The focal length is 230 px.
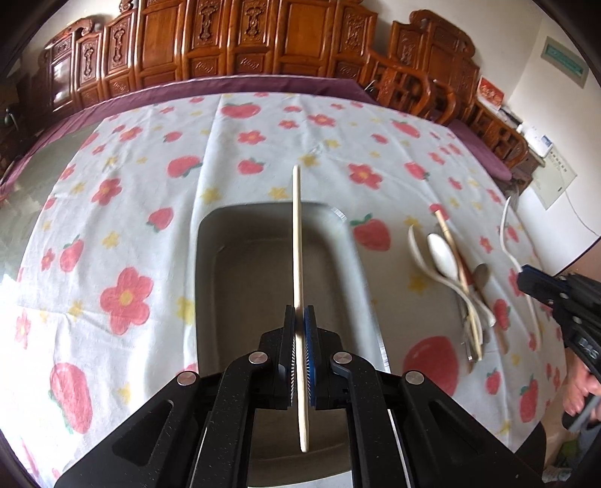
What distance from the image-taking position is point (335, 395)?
0.067m

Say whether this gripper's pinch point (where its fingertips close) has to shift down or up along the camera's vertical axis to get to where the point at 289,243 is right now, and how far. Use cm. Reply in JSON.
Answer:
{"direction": "up", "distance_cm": 4.7}

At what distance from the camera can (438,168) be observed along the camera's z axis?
383 millimetres

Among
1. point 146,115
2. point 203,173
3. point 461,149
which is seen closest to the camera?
point 203,173

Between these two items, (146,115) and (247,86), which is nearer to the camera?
(146,115)

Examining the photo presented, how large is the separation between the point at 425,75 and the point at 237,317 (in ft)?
2.792

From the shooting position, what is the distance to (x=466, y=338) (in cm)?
20.8

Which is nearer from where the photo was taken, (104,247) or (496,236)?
(104,247)

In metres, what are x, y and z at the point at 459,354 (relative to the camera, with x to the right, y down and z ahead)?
(0.180, 0.112, 0.197)

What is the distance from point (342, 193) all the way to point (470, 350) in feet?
0.842

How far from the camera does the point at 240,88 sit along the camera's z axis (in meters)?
0.690

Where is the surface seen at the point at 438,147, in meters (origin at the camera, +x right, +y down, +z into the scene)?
(0.338, -0.264, 0.444)

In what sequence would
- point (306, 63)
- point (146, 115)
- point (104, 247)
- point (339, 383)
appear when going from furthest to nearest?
point (306, 63)
point (146, 115)
point (104, 247)
point (339, 383)

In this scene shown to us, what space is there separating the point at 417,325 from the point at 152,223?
311 millimetres

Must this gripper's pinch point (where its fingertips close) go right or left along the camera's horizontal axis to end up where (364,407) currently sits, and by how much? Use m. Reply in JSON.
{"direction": "right", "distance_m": 0.019}

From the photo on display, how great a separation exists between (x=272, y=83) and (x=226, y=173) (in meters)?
0.763

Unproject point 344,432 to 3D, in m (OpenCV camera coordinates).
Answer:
(0.038, 0.150, 0.150)

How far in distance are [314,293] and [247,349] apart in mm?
79

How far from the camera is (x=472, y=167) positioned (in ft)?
1.439

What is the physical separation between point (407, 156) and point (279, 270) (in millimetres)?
341

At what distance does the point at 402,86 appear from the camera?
63.8 centimetres

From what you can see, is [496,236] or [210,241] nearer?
[210,241]

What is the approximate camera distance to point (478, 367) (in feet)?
0.622

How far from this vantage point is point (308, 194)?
0.277m

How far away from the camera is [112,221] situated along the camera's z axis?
0.216 m

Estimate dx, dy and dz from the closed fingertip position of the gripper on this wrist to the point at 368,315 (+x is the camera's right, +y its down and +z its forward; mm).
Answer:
(49, 8, 26)

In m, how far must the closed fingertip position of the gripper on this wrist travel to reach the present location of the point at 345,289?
0.084
